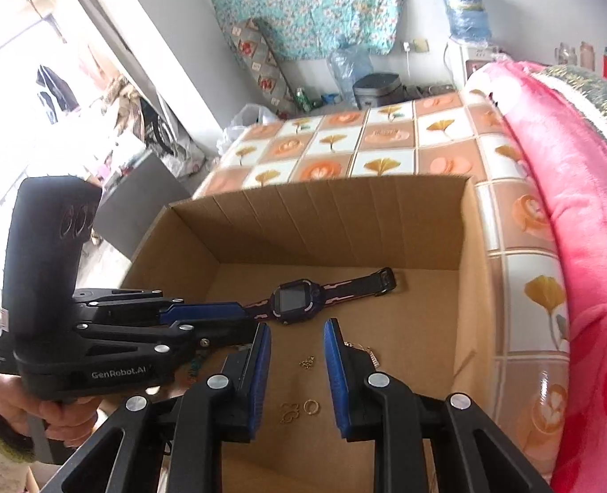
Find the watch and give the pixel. <298, 299>
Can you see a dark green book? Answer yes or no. no
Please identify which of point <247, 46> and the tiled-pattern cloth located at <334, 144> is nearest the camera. the tiled-pattern cloth located at <334, 144>
